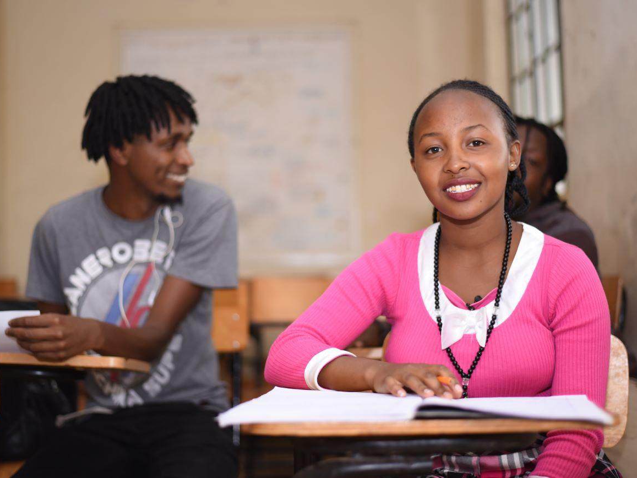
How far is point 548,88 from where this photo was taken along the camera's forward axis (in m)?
3.84

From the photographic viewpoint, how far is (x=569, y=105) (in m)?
3.03

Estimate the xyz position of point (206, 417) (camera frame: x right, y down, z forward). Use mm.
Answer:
(-285, 454, 1800)

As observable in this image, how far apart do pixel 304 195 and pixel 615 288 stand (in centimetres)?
326

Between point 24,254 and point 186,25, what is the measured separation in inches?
81.0

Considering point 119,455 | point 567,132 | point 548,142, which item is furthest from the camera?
point 567,132

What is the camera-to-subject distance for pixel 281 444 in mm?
4225

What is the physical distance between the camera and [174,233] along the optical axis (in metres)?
2.06

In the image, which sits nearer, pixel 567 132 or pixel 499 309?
pixel 499 309

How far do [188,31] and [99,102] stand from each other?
325 cm

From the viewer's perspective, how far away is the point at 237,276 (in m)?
2.08

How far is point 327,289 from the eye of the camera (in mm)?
1428

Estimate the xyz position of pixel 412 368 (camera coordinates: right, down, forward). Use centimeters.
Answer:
(14, 19, 105)

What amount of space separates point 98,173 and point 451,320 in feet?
14.4

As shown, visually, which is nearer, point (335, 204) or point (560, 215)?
point (560, 215)

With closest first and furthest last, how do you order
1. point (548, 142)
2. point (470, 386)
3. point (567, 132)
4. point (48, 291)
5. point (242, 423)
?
1. point (242, 423)
2. point (470, 386)
3. point (48, 291)
4. point (548, 142)
5. point (567, 132)

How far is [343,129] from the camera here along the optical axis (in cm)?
523

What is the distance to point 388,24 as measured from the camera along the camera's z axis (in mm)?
5218

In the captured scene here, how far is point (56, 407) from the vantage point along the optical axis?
84.3 inches

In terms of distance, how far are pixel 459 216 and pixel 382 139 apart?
391 cm

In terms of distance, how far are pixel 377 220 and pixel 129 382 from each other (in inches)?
135

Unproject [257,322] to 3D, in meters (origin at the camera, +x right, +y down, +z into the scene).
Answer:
(-0.35, 0.49, 4.14)

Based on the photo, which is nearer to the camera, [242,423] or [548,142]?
[242,423]
